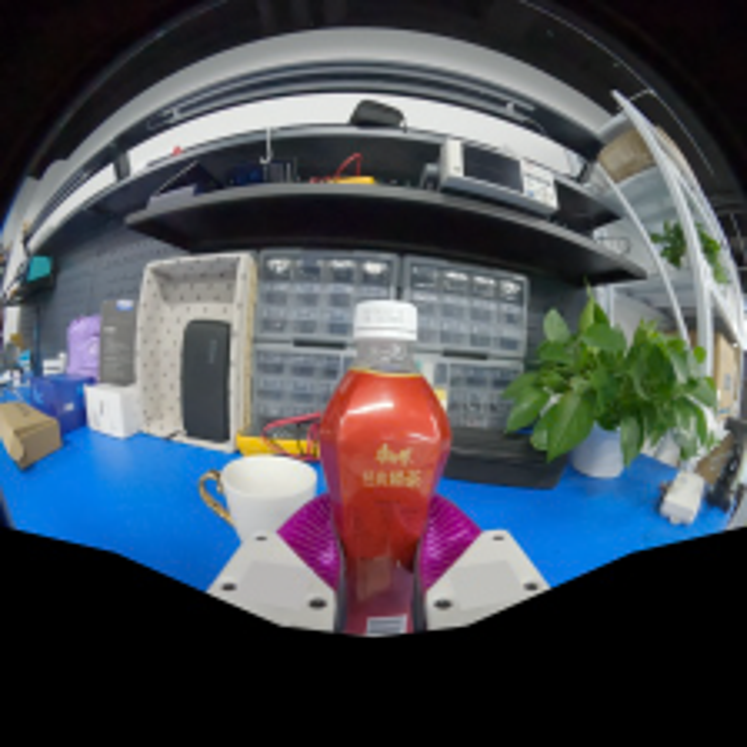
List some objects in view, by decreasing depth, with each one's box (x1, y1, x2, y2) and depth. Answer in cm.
1. gray box: [404, 257, 530, 360]; 55.0 cm
2. gray box: [253, 250, 400, 343]; 53.8 cm
3. beige storage basket: [137, 253, 257, 454]; 51.2 cm
4. black speaker: [180, 320, 230, 444]; 45.6 cm
5. white mug: [197, 454, 317, 540]; 27.1 cm

